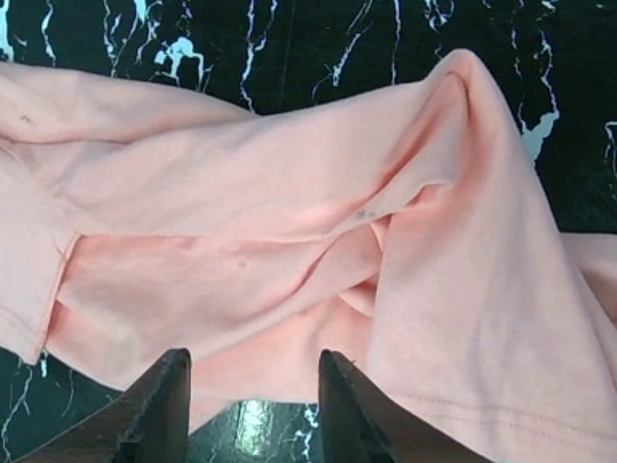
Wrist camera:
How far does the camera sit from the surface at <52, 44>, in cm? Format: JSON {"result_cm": 37.7}
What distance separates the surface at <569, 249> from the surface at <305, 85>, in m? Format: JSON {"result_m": 0.151}
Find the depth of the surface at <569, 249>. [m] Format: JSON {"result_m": 0.284}
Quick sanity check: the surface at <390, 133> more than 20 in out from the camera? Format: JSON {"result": false}
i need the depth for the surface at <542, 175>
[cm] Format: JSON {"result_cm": 30.2}
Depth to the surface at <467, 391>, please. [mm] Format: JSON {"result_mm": 276}
